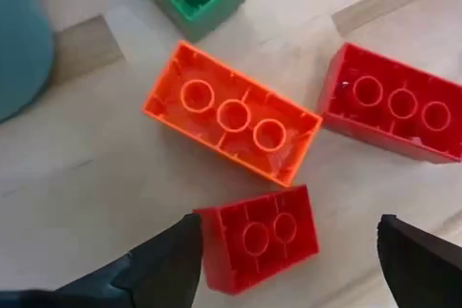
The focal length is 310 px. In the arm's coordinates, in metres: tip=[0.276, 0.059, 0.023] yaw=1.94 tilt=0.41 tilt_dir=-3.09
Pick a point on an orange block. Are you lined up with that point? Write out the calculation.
Orange block: pixel (233, 114)
Going straight down, the gripper lands at: (282, 222)
Error right in the image ≈ -0.020 m
Error up in the image ≈ 0.043 m
Image right, in the arm's axes = (cos(yaw), sin(yaw)) = (cos(1.94), sin(1.94)) = (-0.361, 0.933)
Image up, in the arm's axes = (-sin(yaw), cos(yaw)) = (-0.933, -0.361)
Move = error right · image right + error up · image up = -0.020 · (-0.361, 0.933) + 0.043 · (-0.933, -0.361) = (-0.033, -0.034) m
Goal = tip + move = (0.276, 0.059) + (-0.033, -0.034) = (0.243, 0.025) m
Length of the move = √((-0.033)² + (-0.034)²) = 0.047 m
Lined up (within 0.02 m)? 0.047 ≥ 0.02, so no
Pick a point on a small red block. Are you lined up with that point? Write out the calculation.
Small red block: pixel (259, 233)
Going straight down, the gripper lands at: (282, 222)
Error right in the image ≈ -0.010 m
Error up in the image ≈ -0.004 m
Image right, in the arm's axes = (cos(yaw), sin(yaw)) = (cos(1.94), sin(1.94)) = (-0.361, 0.933)
Image up, in the arm's axes = (-sin(yaw), cos(yaw)) = (-0.933, -0.361)
Move = error right · image right + error up · image up = -0.010 · (-0.361, 0.933) + (-0.004) · (-0.933, -0.361) = (0.007, -0.008) m
Goal = tip + move = (0.276, 0.059) + (0.007, -0.008) = (0.283, 0.051) m
Length of the move = √(0.007² + (-0.008)²) = 0.011 m
Lined up (within 0.02 m)? 0.011 < 0.02, so yes
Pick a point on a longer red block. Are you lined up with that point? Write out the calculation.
Longer red block: pixel (398, 99)
Going straight down, the gripper lands at: (282, 222)
Error right in the image ≈ 0.051 m
Error up in the image ≈ 0.052 m
Image right, in the arm's axes = (cos(yaw), sin(yaw)) = (cos(1.94), sin(1.94)) = (-0.361, 0.933)
Image up, in the arm's axes = (-sin(yaw), cos(yaw)) = (-0.933, -0.361)
Move = error right · image right + error up · image up = 0.051 · (-0.361, 0.933) + 0.052 · (-0.933, -0.361) = (-0.067, 0.029) m
Goal = tip + move = (0.276, 0.059) + (-0.067, 0.029) = (0.209, 0.088) m
Length of the move = √((-0.067)² + 0.029²) = 0.073 m
Lined up (within 0.02 m)? 0.073 ≥ 0.02, so no
